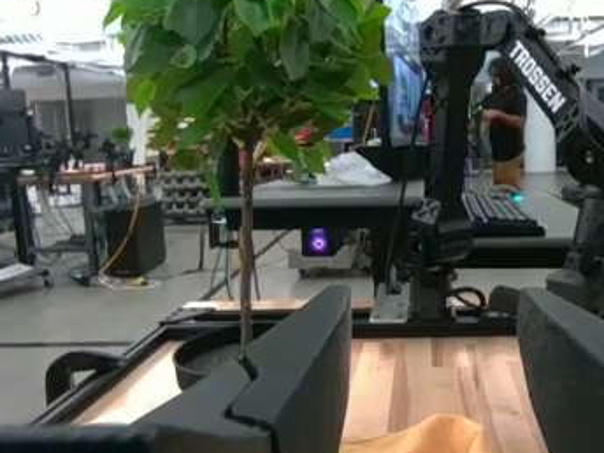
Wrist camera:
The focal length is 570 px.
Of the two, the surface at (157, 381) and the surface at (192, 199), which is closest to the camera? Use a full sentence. Depth-wise, of the surface at (157, 381) and the surface at (192, 199), the nearer is the surface at (157, 381).
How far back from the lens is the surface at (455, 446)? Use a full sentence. The distance between the lens and the surface at (455, 446) is 436 mm.
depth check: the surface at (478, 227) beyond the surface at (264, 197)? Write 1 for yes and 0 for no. 0
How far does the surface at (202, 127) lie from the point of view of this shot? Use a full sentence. From where the picture was taken, the surface at (202, 127) is about 431 mm away.
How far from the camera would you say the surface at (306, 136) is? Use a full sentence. The depth of the surface at (306, 136) is 480 mm.
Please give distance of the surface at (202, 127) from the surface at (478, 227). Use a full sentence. The surface at (202, 127) and the surface at (478, 227) are 796 mm apart.
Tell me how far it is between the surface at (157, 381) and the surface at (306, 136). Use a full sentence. The estimated distance from the surface at (306, 136) to the surface at (157, 381) is 358 mm.
